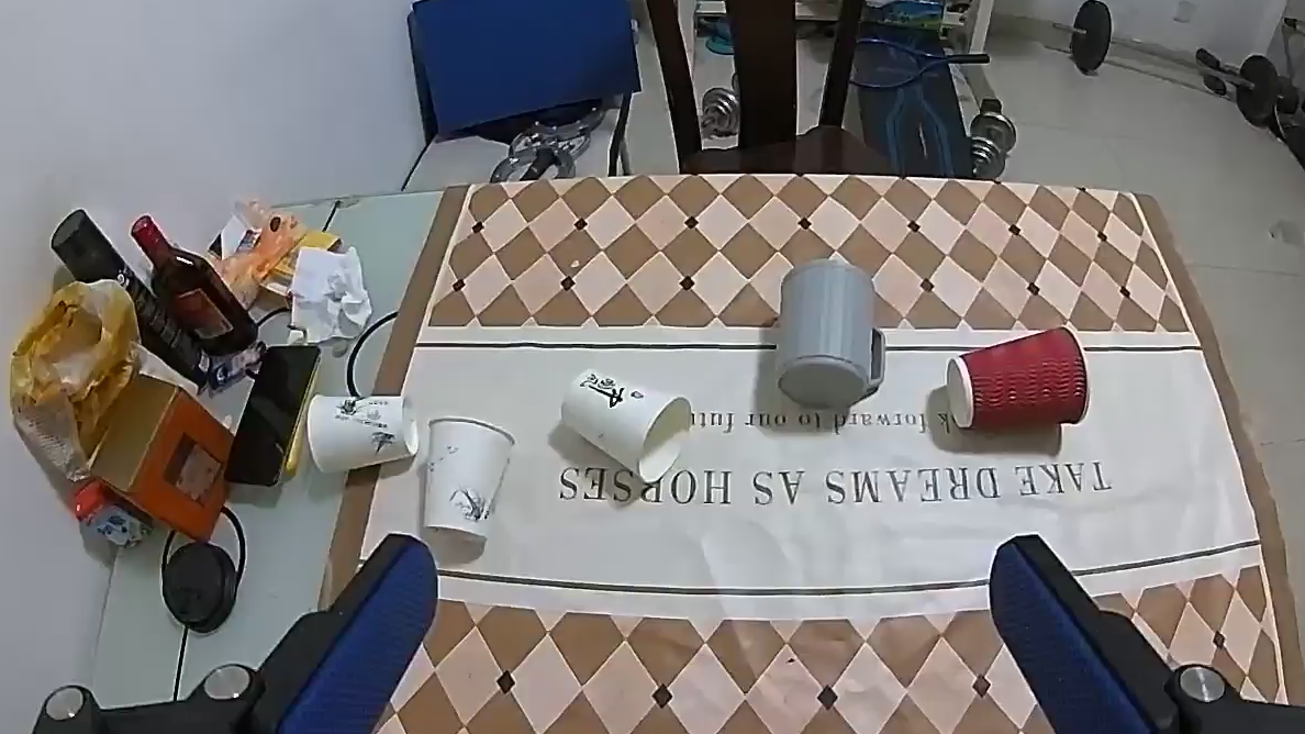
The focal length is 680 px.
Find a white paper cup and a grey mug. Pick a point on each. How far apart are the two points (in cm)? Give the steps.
White paper cup: at (639, 427), depth: about 49.6 cm
Grey mug: at (828, 343), depth: about 52.6 cm
Difference across the image: about 15.8 cm
Depth difference = 52.6 - 49.6 = 3.0 cm
Distance = sqrt(difference across the image^2 + depth difference^2) = sqrt(15.8^2 + 3.0^2) = 16.1 cm
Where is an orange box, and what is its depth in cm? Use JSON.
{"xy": [164, 447], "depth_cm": 44.7}
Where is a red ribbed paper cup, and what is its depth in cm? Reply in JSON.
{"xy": [1030, 382], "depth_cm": 50.3}
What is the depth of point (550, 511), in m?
0.529
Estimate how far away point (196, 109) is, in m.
0.597
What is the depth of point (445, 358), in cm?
61.9
